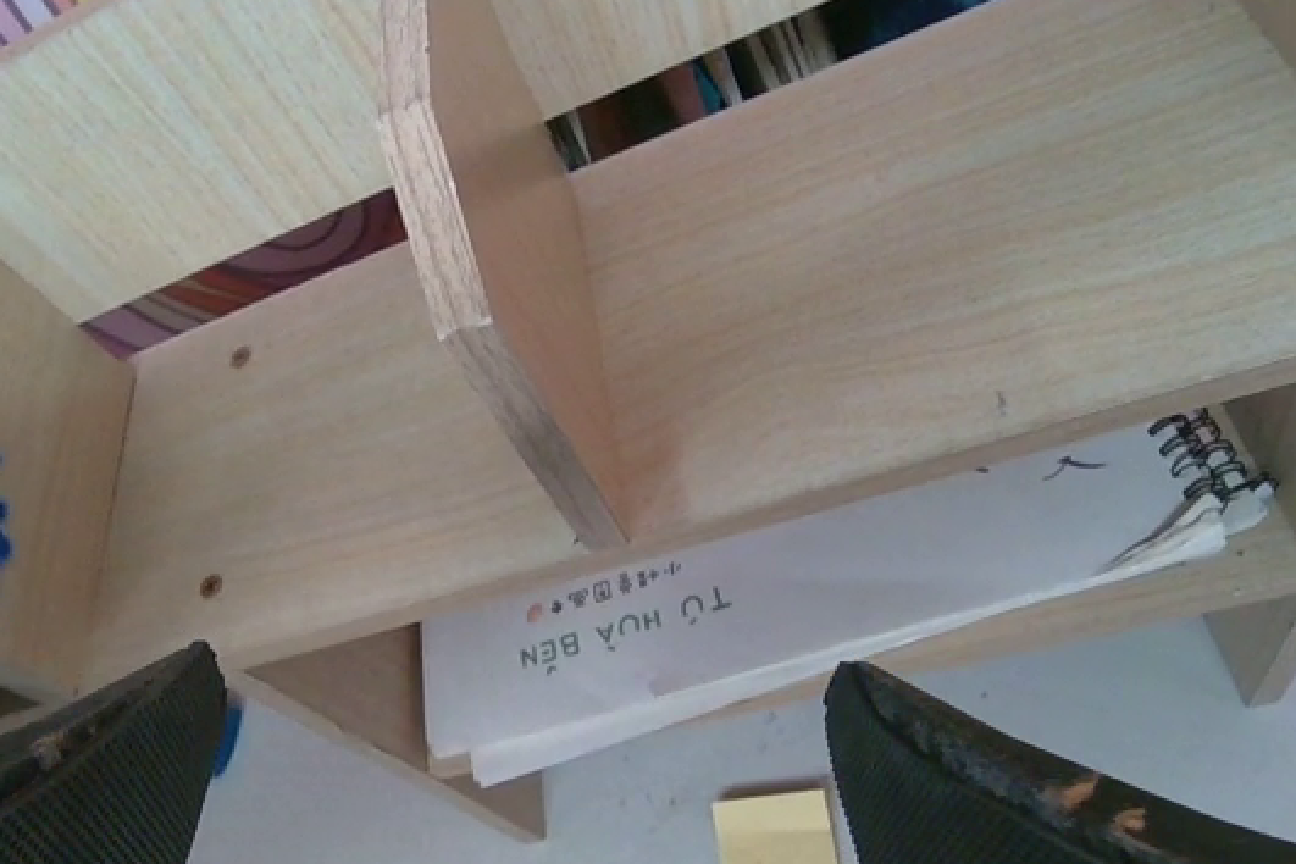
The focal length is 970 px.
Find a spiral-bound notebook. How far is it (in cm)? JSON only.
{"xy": [540, 677], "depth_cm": 37.3}
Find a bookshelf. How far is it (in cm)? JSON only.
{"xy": [874, 279], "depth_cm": 25.3}
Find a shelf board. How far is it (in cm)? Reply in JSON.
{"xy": [1021, 230], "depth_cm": 24.2}
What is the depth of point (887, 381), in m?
0.238
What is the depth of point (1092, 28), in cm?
26.2
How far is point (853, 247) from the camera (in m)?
0.261
